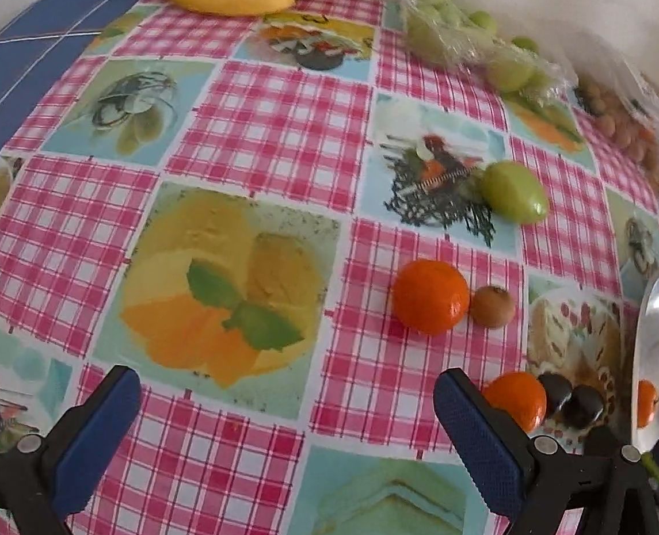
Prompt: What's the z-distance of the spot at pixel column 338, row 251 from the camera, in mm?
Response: Somewhere near 202 mm.

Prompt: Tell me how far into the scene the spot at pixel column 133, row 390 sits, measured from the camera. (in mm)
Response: About 91 mm.

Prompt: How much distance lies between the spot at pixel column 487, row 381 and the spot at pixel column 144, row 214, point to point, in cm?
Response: 22.8 cm or so.

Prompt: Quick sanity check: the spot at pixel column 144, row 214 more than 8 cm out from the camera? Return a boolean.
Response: True

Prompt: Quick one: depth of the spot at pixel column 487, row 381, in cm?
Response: It's 18.6 cm away.

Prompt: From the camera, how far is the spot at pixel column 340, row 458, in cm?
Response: Somewhere near 15.9 cm.

